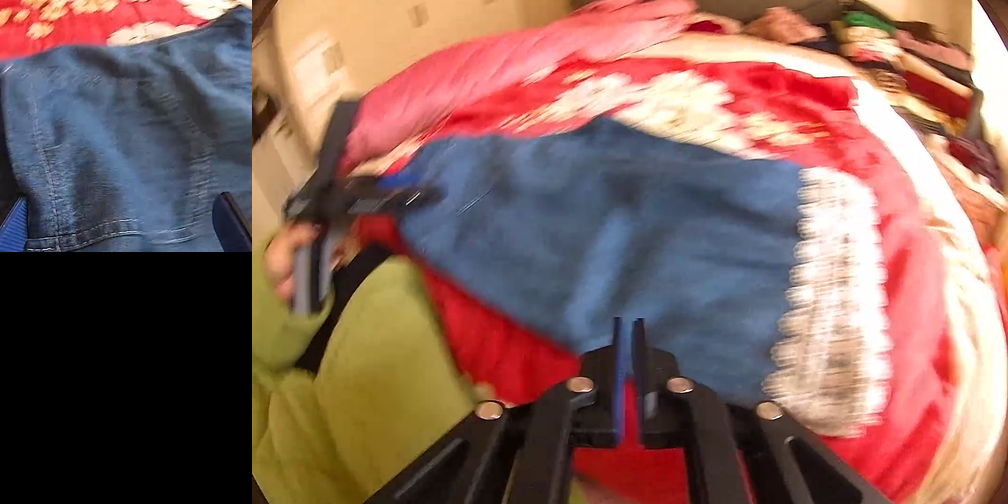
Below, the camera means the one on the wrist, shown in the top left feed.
Of the surface at (197,55) and the red flowered blanket located at (27,14), which lies nearer to the camera? the surface at (197,55)
Depth reading at the surface at (105,151)? A rough figure will do. 15 centimetres
How far away from the viewer does the surface at (43,214) sit? A rough figure will do. 11 centimetres
